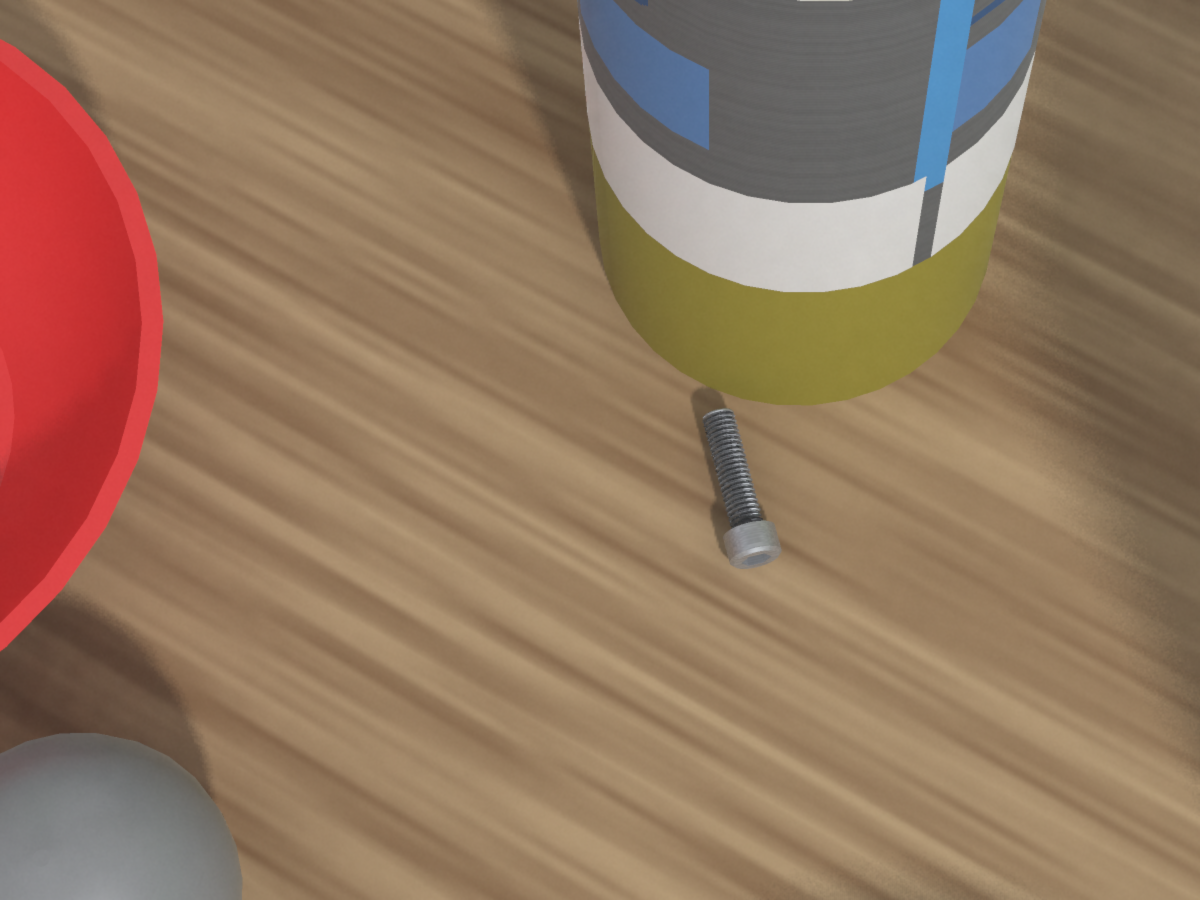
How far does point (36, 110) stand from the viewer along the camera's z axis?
389mm

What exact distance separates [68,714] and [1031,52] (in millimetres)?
165

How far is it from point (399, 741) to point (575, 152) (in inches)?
3.84

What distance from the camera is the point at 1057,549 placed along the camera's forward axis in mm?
390

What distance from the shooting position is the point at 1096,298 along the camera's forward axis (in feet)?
1.33

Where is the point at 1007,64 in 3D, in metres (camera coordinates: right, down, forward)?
(0.050, -0.047, 0.327)

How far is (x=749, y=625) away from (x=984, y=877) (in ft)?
0.16

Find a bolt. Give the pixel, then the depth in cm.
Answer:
(739, 495), 38.8 cm

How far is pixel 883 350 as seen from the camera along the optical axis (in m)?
0.39

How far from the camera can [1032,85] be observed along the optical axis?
1.372 feet

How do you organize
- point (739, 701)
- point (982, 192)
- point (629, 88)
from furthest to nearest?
point (739, 701) > point (982, 192) > point (629, 88)

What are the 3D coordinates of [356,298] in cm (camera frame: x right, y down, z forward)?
(-3.7, -2.3, 40.9)

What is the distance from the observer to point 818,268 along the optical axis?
35.6 cm

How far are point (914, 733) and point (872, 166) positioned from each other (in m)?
0.09

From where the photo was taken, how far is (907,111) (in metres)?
0.32

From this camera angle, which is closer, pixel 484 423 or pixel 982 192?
pixel 982 192

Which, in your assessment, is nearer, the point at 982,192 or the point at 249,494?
the point at 982,192

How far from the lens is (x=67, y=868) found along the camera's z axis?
1.098 ft
